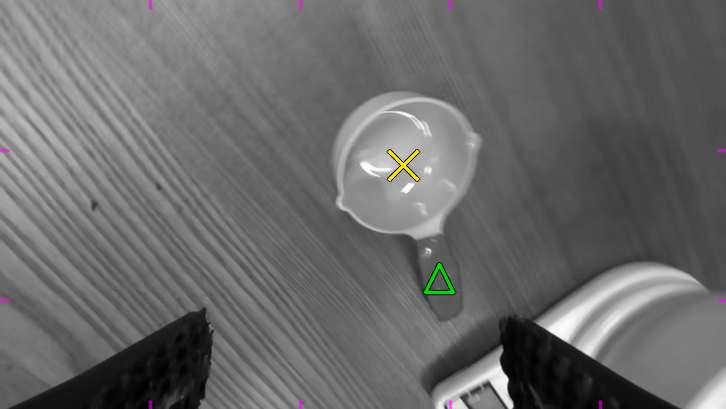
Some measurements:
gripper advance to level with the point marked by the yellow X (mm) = 133
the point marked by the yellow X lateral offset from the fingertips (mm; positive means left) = -23
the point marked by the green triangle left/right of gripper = right
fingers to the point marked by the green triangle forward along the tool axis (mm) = 114
